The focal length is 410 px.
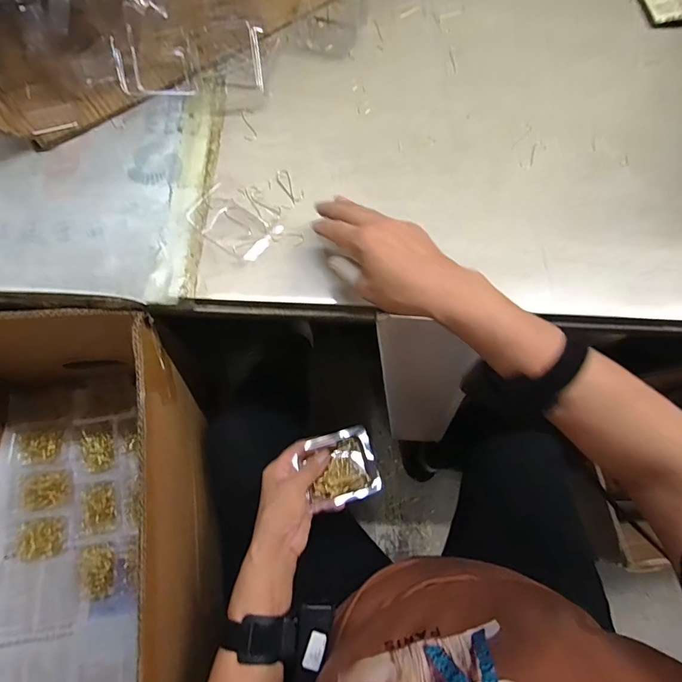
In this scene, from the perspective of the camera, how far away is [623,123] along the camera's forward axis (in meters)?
0.48

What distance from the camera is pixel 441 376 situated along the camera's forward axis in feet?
1.44

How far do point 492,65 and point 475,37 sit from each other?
0.165 ft

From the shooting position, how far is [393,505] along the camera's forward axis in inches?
40.93

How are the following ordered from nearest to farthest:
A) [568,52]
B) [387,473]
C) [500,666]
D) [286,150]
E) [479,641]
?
[500,666]
[479,641]
[286,150]
[568,52]
[387,473]

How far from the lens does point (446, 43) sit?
1.665ft

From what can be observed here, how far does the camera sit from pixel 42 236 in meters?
0.41

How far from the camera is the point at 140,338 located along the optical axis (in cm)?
41.1

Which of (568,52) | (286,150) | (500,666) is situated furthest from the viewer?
(568,52)

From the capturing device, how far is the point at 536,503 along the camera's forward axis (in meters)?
0.60

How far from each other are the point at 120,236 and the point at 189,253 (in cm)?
7.2

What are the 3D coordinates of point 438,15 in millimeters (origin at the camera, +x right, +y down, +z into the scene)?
(124, -413, 522)

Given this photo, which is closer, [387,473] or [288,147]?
[288,147]

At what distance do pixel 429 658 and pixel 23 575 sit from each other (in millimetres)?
583

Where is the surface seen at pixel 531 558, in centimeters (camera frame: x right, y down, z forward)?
(26.7, 30.5, 57.9)

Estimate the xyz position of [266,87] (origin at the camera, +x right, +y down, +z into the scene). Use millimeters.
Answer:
(-88, -299, 485)

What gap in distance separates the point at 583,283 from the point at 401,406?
0.23 metres

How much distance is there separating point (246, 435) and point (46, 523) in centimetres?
30.2

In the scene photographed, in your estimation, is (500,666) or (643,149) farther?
(643,149)

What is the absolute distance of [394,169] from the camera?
1.512 feet

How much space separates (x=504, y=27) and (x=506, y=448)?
0.57m

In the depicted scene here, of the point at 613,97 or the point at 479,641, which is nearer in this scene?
the point at 479,641

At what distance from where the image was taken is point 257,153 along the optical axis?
45.8cm
